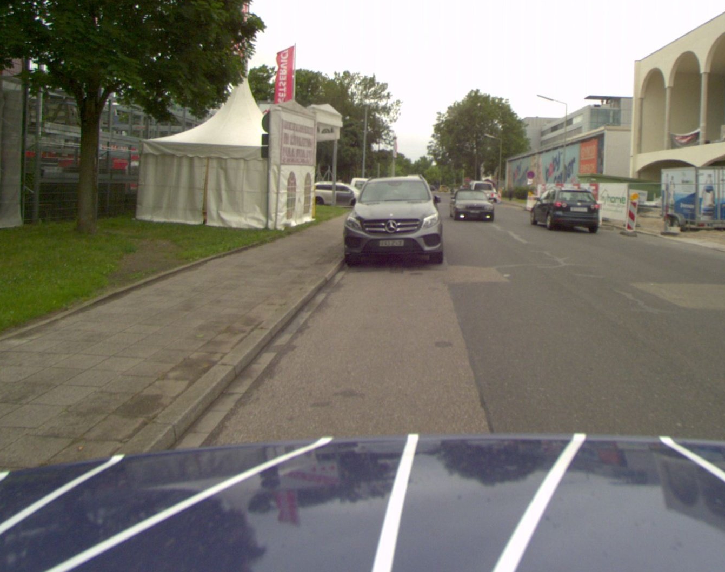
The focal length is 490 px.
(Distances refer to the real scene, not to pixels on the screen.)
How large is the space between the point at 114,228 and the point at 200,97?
586 centimetres

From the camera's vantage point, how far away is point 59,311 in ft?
20.2

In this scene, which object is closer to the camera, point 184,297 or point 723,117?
point 184,297

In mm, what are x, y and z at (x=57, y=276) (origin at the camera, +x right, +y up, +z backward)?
(-4309, 205, -7677)

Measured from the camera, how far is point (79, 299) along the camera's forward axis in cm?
659

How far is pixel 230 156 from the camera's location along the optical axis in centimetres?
1375

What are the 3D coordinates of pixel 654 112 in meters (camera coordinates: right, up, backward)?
(22.35, 13.03, -33.71)

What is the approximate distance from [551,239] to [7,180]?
13710 millimetres

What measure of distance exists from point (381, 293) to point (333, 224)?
11.1 meters

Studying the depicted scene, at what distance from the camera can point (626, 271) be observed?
9228mm

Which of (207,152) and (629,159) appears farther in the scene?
(629,159)

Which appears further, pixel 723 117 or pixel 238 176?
pixel 723 117

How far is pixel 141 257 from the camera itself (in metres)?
9.90

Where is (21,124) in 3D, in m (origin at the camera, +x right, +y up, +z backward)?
(-7.51, 3.65, -11.33)

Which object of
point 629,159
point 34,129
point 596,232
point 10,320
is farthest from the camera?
point 629,159

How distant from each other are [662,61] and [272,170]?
3113 cm

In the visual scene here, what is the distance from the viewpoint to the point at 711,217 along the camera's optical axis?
56.6ft

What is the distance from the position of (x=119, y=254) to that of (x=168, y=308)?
12.6 ft

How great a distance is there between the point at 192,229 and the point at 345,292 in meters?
7.43

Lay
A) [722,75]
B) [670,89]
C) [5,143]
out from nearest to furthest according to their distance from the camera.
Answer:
[5,143], [670,89], [722,75]

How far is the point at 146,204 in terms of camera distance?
14403 millimetres

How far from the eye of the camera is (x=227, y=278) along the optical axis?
854cm

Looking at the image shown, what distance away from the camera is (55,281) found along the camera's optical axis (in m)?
7.46
